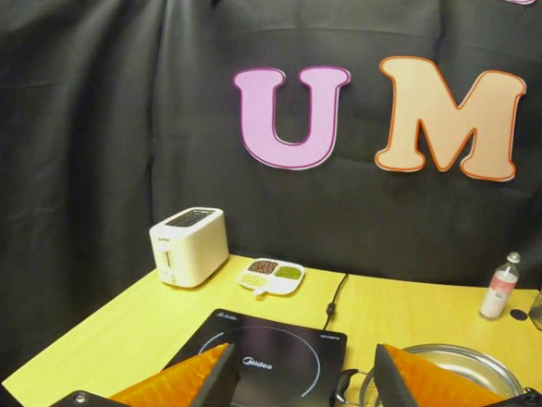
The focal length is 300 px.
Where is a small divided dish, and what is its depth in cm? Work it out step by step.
Location: (271, 275)
Endpoints: (238, 277), (303, 277)
Size in the image = 303 - 238 = 65 px
Actual size ~ 17.0 cm
Depth = focal length * actual size / size in the image = 300 * 17.0 / 65 = 78.5 cm
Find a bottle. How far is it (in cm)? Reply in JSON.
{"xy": [500, 286], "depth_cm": 54.8}
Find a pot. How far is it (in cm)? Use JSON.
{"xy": [457, 362], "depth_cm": 39.5}
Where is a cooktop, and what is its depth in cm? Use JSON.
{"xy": [271, 387], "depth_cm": 36.1}
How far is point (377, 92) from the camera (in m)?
0.613
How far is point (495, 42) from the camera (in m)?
0.470
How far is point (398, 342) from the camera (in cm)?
53.0
